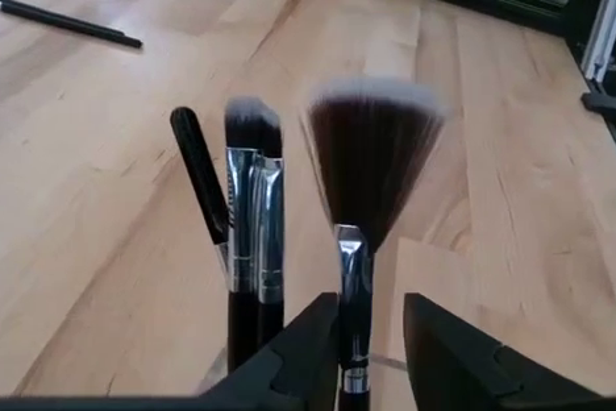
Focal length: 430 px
Operator: State the distance between the gripper fingertips and the dark handle at x=354, y=410. Measure in m. Leave out the unit.
Robot: 0.024
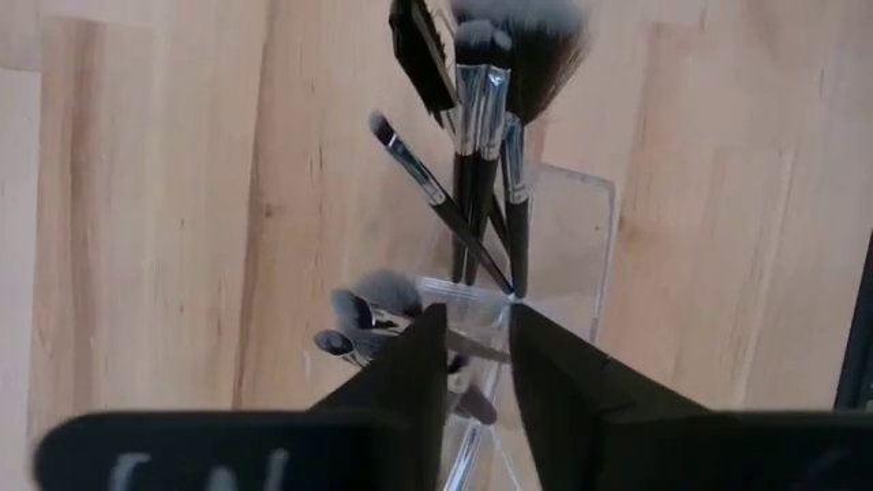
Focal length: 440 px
Operator: State the distance between the gripper fingertips and the makeup brush at x=495, y=52. Measure in m. Leave out the unit.
Robot: 0.062
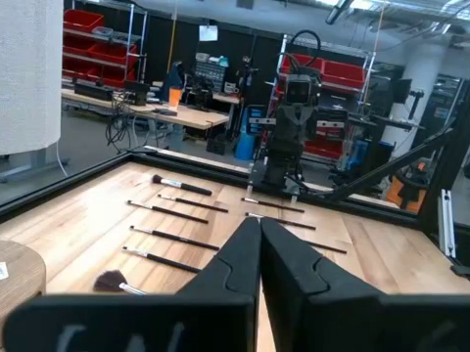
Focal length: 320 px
Operator: State the distance between the gripper fingertips and the thin dark brush handle at x=175, y=264. Measure in m. Leave out the unit.
Robot: 0.330
